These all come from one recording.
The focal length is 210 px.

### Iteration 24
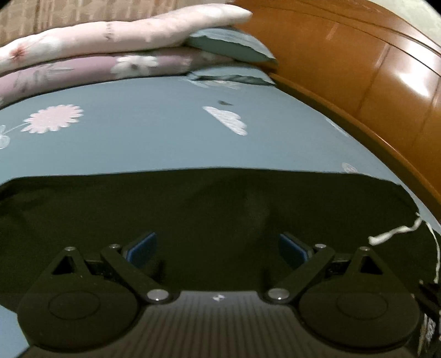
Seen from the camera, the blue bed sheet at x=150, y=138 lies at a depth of thirty-three centimetres.
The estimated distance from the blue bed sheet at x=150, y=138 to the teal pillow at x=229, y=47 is fifty-eight centimetres.
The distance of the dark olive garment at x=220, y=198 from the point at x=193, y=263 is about ten centimetres.
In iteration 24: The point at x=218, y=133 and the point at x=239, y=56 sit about fifty-eight centimetres from each other.

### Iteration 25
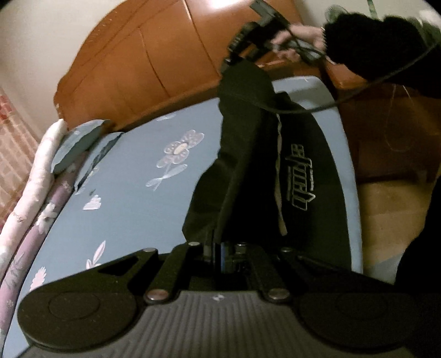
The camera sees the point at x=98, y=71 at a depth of eighty-seven centimetres.
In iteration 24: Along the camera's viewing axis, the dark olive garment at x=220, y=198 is twenty-six centimetres out.
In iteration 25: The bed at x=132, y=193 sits fifty-four centimetres from the camera.
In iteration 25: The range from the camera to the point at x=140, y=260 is eight centimetres.
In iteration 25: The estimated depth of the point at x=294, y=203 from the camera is twenty-nine centimetres.
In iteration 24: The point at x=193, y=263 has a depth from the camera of nineteen centimetres.
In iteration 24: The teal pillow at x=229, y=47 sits sixty-six centimetres from the camera.
